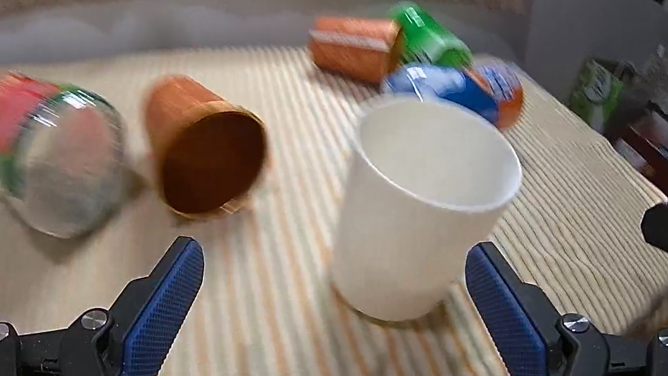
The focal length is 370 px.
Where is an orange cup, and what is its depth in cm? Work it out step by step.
Pixel: (364, 49)
Opposite edges: (354, 78), (357, 18)
Span in pixels = sqrt((357 - 354)**2 + (78 - 18)**2) = 60 px
True span ~ 6.1 cm
Depth = focal length * true span / span in pixels = 370 * 6.1 / 60 = 37.6 cm
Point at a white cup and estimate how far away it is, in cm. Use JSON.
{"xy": [432, 180], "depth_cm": 19.0}
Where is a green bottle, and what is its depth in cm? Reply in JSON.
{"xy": [428, 40], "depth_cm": 38.3}
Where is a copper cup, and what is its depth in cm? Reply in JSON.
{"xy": [209, 147], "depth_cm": 24.1}
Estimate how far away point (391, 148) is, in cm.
18.1
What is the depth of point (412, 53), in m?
0.398
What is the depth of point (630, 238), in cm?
24.4
